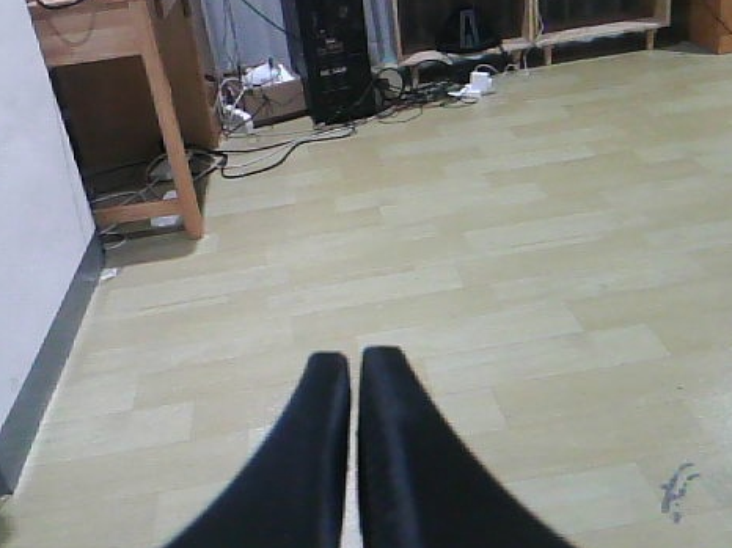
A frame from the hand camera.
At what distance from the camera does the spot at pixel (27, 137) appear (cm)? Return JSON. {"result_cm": 176.7}
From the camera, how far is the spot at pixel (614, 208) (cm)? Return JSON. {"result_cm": 214.1}
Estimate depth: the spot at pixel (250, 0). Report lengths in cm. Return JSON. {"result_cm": 342.5}
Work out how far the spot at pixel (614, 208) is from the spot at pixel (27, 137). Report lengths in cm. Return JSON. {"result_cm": 150.9}
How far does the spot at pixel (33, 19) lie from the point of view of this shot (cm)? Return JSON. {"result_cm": 193.7}
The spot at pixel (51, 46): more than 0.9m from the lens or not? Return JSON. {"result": true}
